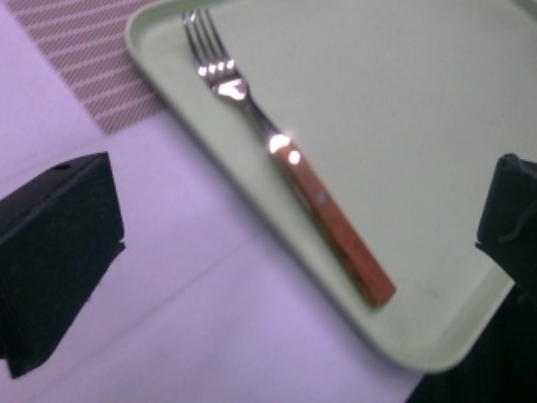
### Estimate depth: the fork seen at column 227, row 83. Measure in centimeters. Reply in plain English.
The fork seen at column 227, row 83 is at a depth of 22.8 centimeters.

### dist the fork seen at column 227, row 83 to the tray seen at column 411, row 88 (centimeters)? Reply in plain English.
A straight line from the fork seen at column 227, row 83 to the tray seen at column 411, row 88 would be 13.9 centimeters long.

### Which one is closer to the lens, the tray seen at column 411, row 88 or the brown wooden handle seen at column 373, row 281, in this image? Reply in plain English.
For the tray seen at column 411, row 88 versus the brown wooden handle seen at column 373, row 281, closer to the camera is the brown wooden handle.

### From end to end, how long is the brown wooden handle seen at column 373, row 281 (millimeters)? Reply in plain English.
A ruler laid along the brown wooden handle seen at column 373, row 281 would read about 103 millimeters.

